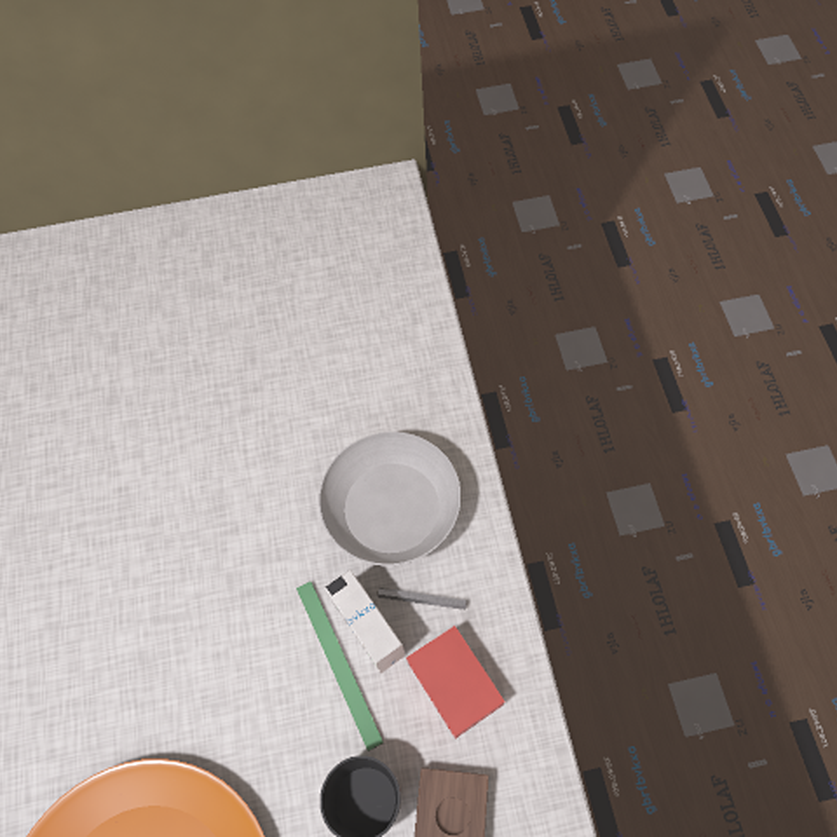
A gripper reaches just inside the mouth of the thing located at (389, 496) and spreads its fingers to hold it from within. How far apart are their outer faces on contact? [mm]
Roughly 108 millimeters.
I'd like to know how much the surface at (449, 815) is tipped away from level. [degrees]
Roughly 1 deg.
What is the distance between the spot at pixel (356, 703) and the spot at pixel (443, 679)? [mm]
Roughly 68 millimeters.
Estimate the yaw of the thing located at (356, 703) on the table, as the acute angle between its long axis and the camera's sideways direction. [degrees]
Roughly 64 deg.
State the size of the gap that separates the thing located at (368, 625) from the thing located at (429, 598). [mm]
Roughly 7 millimeters.
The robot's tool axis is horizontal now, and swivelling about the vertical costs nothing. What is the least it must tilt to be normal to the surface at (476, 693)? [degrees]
Roughly 90 deg.
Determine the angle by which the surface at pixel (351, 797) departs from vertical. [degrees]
Roughly 90 deg.
